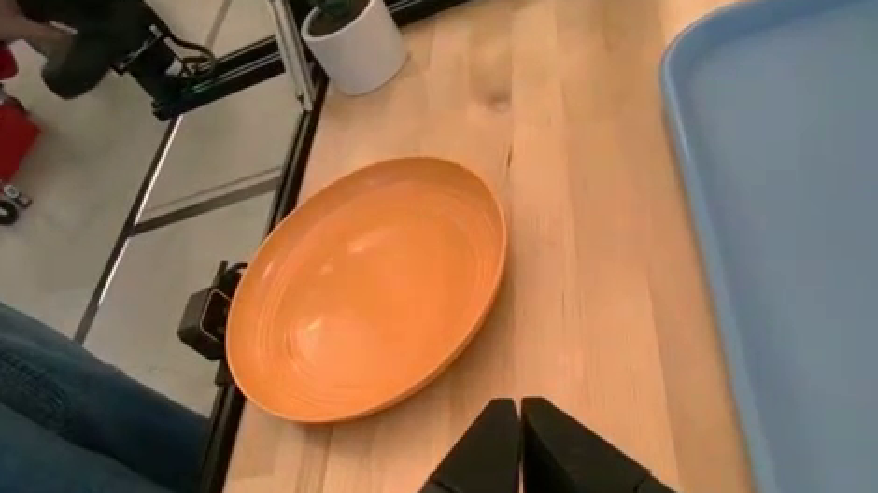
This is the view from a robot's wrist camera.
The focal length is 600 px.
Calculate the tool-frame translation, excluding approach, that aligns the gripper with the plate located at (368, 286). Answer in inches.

3.7 inches left, 3.6 inches down.

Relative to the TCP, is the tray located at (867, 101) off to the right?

Yes.

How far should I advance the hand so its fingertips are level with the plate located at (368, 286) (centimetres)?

39.1 centimetres.

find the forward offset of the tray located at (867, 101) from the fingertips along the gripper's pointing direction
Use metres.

0.340 metres.

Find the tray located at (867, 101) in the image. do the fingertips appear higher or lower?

Lower.

